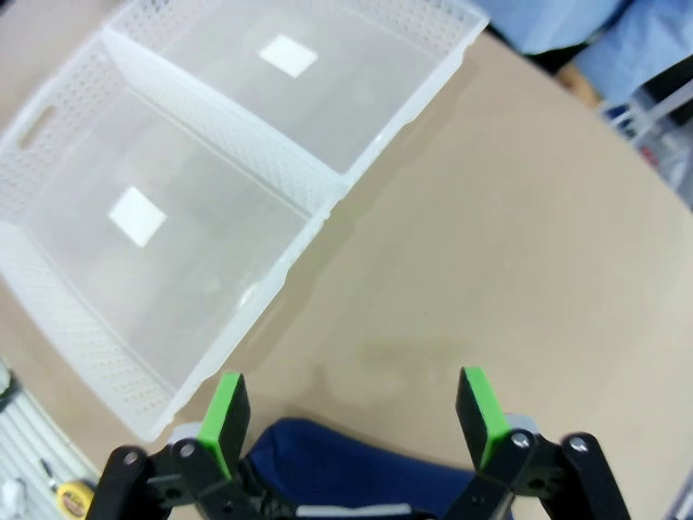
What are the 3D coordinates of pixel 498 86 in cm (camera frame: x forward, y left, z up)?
(35.0, -15.3, 18.3)

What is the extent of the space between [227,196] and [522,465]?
29.9 cm

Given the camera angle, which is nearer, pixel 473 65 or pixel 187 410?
pixel 187 410

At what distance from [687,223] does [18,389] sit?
35.98 inches

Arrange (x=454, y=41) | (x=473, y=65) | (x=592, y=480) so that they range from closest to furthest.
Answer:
(x=592, y=480) → (x=454, y=41) → (x=473, y=65)

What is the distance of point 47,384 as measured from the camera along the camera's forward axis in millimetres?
289

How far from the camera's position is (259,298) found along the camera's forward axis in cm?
23.7

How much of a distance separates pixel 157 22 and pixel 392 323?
1.229 feet

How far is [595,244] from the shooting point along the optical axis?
0.326 meters

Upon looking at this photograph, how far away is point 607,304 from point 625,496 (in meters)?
0.212

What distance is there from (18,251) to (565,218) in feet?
1.669

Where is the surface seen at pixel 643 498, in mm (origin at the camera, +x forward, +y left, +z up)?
(285, -325, -254)

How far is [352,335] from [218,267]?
0.400ft

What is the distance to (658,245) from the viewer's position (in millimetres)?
330

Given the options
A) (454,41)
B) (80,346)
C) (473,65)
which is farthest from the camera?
(473,65)

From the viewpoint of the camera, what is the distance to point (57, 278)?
0.981 ft

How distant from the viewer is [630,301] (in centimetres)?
31.9

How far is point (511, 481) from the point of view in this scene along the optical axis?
76mm

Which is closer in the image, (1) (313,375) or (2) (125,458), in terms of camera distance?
(2) (125,458)

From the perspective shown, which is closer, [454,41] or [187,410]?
[187,410]

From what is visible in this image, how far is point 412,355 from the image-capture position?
30.6 cm

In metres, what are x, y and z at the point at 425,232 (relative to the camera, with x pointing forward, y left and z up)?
(0.322, -0.064, 0.029)

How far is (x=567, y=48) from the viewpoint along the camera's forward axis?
404mm
